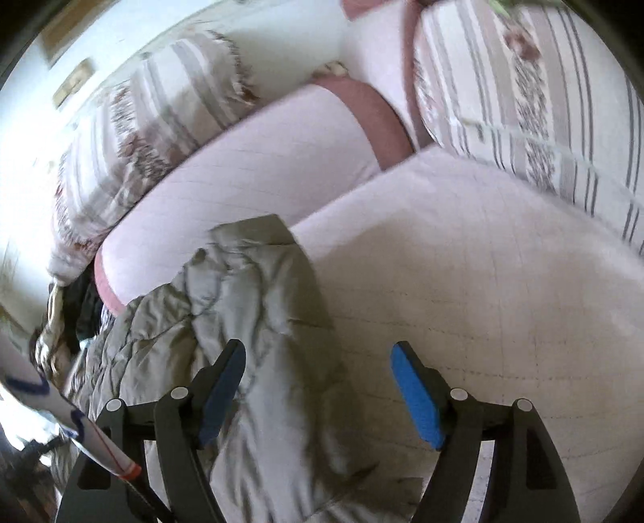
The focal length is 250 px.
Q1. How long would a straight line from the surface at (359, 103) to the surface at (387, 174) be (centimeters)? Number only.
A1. 16.1

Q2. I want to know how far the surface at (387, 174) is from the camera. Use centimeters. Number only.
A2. 44.8

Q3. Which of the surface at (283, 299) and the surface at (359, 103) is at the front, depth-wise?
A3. surface at (283, 299)

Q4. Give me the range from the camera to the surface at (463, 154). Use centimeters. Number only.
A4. 37.2

